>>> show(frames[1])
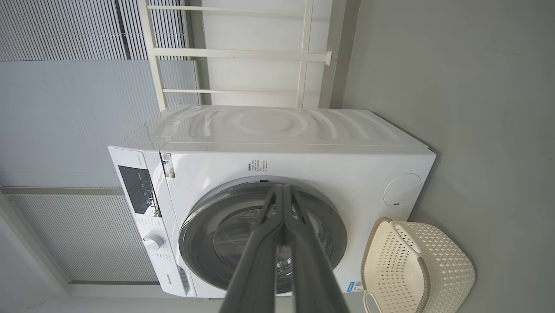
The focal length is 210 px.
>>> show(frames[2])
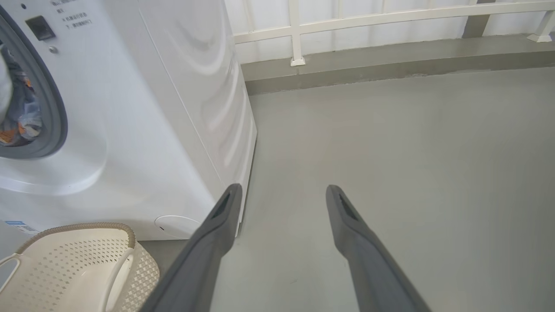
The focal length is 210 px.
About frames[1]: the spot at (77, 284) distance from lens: 2.01 m.
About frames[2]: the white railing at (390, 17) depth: 0.86 m.
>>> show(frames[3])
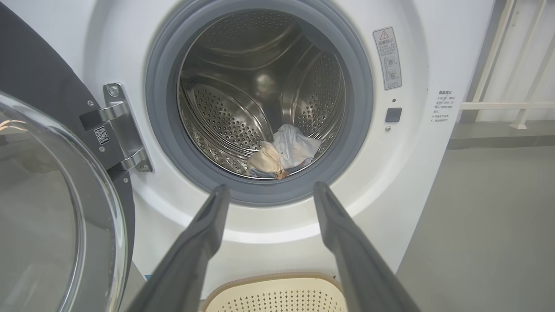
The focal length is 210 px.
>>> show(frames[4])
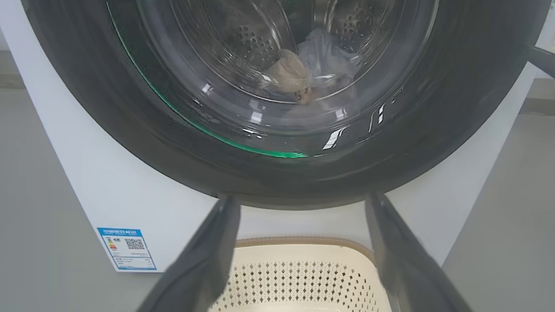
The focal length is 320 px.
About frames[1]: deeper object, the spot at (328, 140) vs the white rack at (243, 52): The white rack at (243, 52).
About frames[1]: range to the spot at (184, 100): 1.25 m.
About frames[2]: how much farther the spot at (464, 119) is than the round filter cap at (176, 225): 0.24 m.
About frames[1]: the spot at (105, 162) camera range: 1.45 m.
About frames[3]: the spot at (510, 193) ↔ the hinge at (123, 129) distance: 1.28 m.
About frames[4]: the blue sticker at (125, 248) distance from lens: 0.52 m.
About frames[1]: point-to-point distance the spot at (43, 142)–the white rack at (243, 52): 1.52 m.
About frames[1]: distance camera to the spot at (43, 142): 1.37 m.
